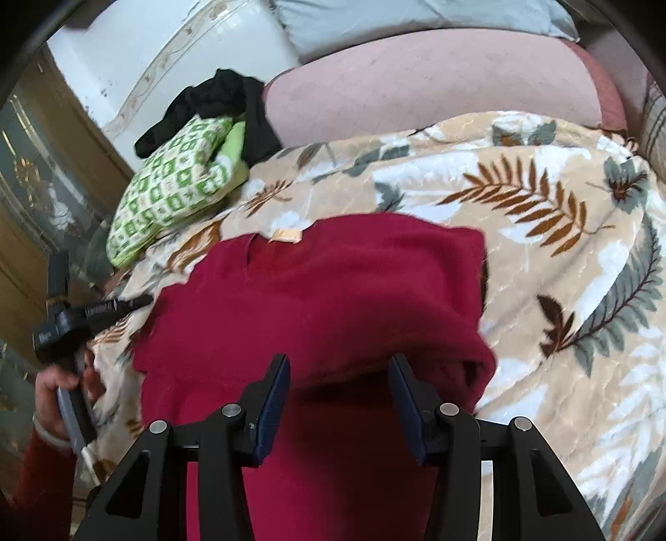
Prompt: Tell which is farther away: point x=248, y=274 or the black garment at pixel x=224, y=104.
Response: black garment at pixel x=224, y=104

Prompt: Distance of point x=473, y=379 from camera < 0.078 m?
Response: no

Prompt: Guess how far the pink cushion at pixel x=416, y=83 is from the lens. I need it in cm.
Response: 28.4

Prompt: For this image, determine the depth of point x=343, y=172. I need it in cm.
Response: 31.0

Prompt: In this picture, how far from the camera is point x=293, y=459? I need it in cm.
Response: 15.1

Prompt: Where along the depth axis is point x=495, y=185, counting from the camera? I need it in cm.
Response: 23.1

